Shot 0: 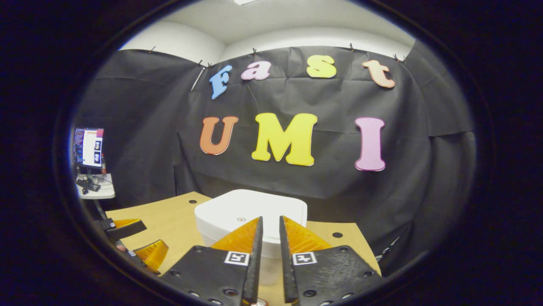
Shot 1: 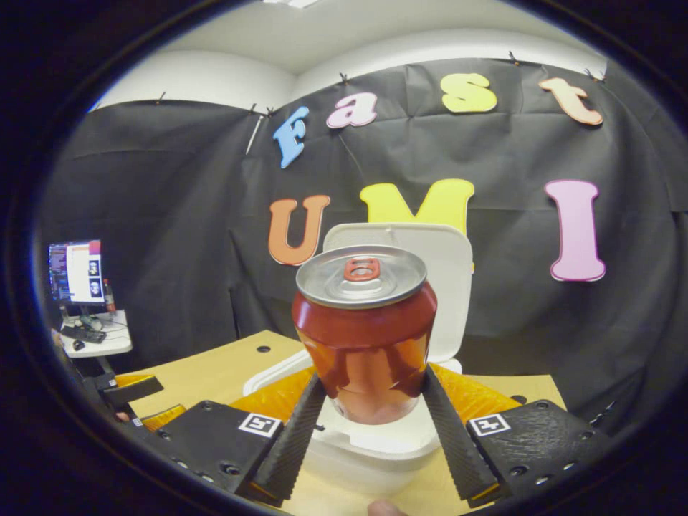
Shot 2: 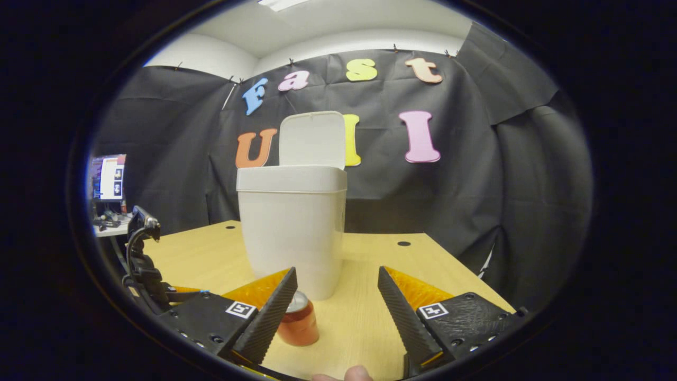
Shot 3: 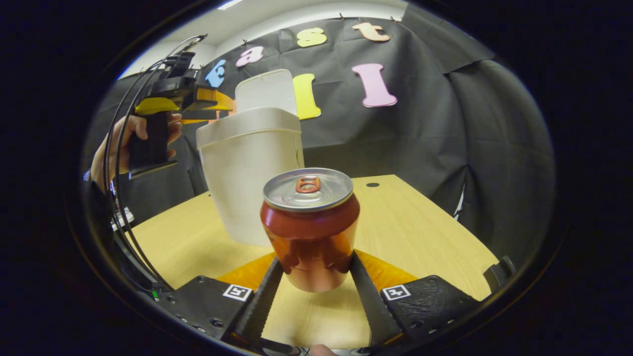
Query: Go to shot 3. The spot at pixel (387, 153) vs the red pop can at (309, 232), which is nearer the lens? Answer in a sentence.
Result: Of the two, the spot at pixel (387, 153) and the red pop can at (309, 232), the one nearest the camera is the red pop can at (309, 232).
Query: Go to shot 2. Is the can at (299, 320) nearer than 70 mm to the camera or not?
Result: no
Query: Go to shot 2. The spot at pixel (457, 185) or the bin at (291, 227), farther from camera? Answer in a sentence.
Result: Of the two, the spot at pixel (457, 185) and the bin at (291, 227), the farther is the spot at pixel (457, 185).
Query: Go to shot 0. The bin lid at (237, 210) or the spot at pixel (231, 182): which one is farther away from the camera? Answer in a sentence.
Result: Measured from the camera, the farther of the bin lid at (237, 210) and the spot at pixel (231, 182) is the spot at pixel (231, 182).
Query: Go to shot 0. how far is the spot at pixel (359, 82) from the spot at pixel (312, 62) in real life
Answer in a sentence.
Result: The Euclidean distance from the spot at pixel (312, 62) to the spot at pixel (359, 82) measures 351 mm.
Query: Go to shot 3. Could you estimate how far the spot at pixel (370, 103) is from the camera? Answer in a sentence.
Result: In camera coordinates, the spot at pixel (370, 103) has a depth of 610 mm.
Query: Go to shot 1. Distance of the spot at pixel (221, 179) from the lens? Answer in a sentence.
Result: Along the camera's viewing axis, the spot at pixel (221, 179) is 1035 mm out.
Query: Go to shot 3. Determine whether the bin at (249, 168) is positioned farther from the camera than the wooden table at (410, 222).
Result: no
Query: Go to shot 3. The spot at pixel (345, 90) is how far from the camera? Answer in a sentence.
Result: From where the picture was taken, the spot at pixel (345, 90) is about 636 mm away.
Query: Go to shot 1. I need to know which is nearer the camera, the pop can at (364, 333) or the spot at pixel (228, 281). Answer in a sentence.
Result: When the pop can at (364, 333) and the spot at pixel (228, 281) are compared by distance to the camera, the closer is the pop can at (364, 333).
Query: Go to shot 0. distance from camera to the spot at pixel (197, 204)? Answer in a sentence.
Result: The range from the camera to the spot at pixel (197, 204) is 724 mm.
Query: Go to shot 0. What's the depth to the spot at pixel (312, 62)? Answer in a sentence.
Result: Relative to the camera, the spot at pixel (312, 62) sits at a depth of 668 mm.
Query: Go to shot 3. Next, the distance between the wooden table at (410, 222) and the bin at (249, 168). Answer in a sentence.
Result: In the real scene, the wooden table at (410, 222) and the bin at (249, 168) are separated by 365 mm, point to point.
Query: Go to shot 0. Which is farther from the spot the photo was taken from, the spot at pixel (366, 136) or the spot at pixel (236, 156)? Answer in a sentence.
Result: Between the spot at pixel (366, 136) and the spot at pixel (236, 156), the one lying at greater depth is the spot at pixel (236, 156).
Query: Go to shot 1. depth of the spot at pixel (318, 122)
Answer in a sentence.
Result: The camera sees the spot at pixel (318, 122) at a depth of 873 mm.
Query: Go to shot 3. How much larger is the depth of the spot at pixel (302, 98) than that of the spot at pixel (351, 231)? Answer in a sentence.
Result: Subtracting the depth of the spot at pixel (351, 231) from that of the spot at pixel (302, 98) gives 612 mm.
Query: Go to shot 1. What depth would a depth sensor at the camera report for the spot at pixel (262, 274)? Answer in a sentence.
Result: The distance between the camera and the spot at pixel (262, 274) comes out to 1005 mm.
